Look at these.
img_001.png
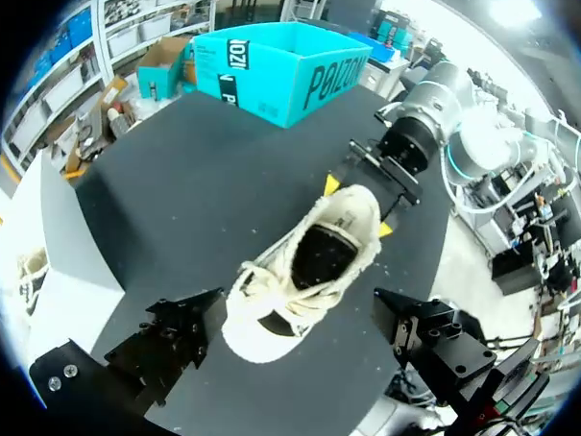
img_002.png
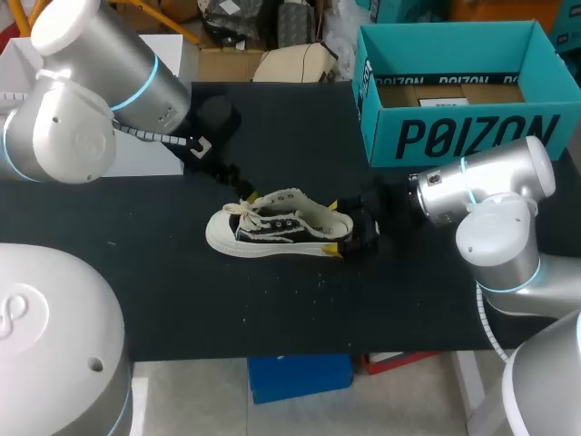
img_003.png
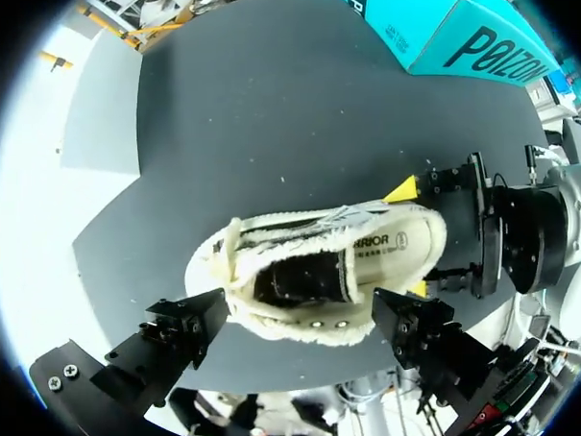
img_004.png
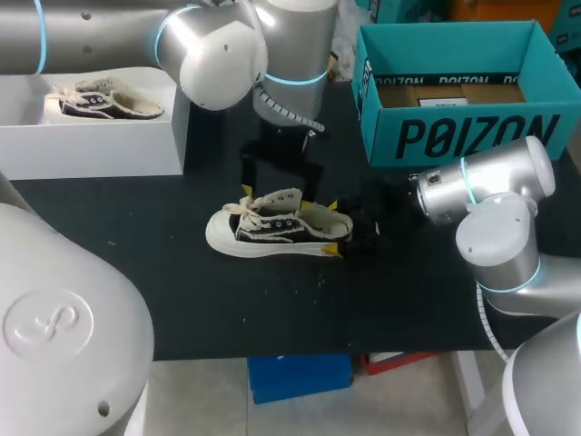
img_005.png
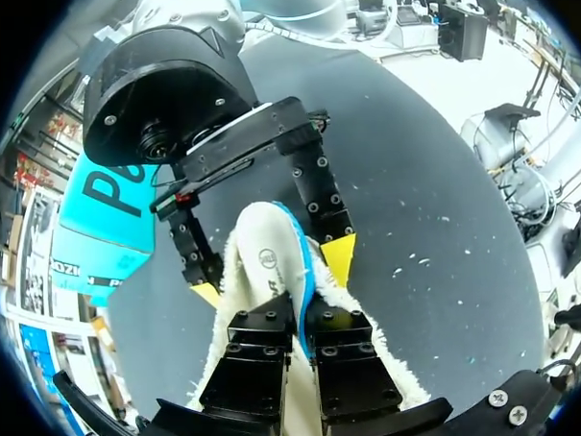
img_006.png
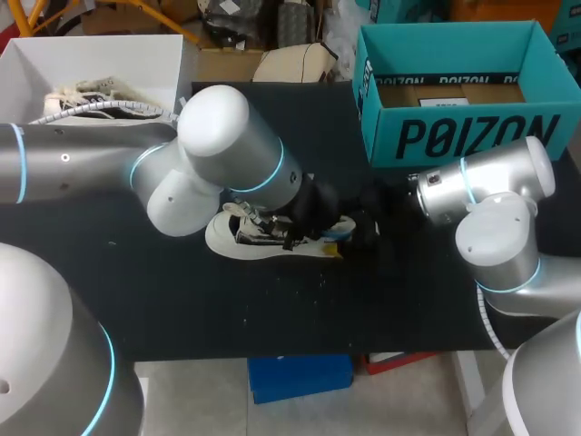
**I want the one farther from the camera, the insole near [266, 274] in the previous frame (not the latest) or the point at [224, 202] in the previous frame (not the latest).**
the point at [224, 202] in the previous frame (not the latest)

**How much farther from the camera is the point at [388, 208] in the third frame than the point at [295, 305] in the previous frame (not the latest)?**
61mm

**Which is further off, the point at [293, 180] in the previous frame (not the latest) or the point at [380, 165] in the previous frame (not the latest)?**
the point at [293, 180] in the previous frame (not the latest)

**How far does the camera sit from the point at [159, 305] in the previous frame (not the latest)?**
207mm

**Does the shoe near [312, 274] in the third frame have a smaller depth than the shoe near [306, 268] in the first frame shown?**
yes

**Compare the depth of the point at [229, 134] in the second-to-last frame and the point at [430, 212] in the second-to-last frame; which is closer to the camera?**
the point at [229, 134] in the second-to-last frame

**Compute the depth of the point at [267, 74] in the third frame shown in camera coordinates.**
206mm

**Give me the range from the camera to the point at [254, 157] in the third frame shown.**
214mm

